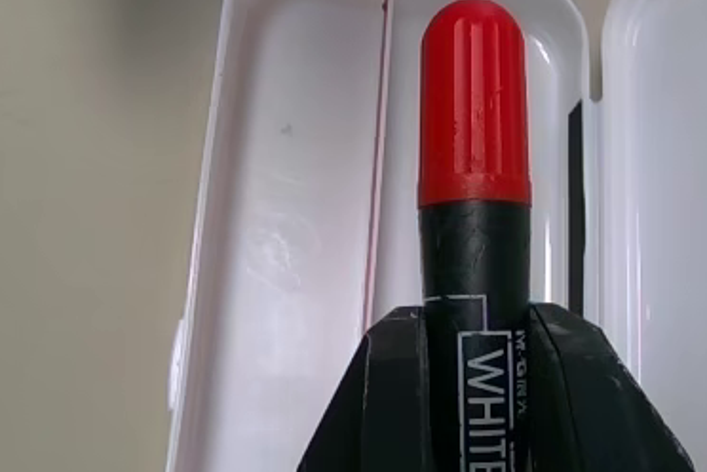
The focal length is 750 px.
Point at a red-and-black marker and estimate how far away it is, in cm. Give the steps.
Pixel: (474, 202)
Edge pixels: (426, 321), (525, 321)
Size in the image = 525 − 426 = 99 px
Real size ≈ 1.5 cm
Distance from the camera = focal length × real size / size in the image = 750 × 1.5 / 99 = 11.4 cm
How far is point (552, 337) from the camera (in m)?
0.105
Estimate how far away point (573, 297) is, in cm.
17.3
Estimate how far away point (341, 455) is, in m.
0.090
